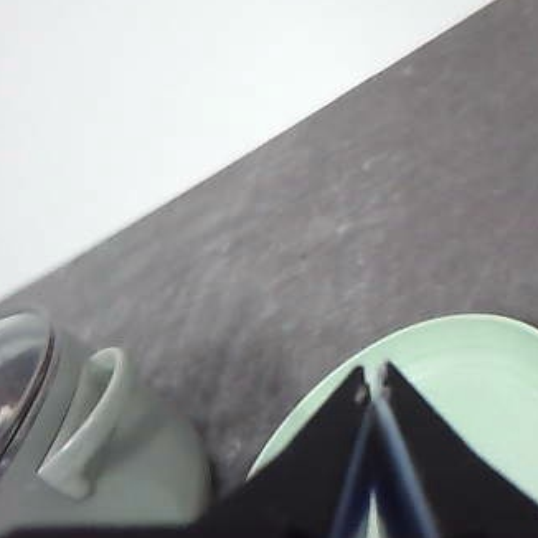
Prompt: Calculate the gripper-frame translation, excluding approach, that aligns the gripper with the plate seen at (505, 386). I need it in m.
Response: Right by 0.064 metres; down by 0.123 metres

Prompt: tcp to the plate seen at (505, 386) along the approach axis, how far
I need it in m.
Response: Roughly 0.193 metres

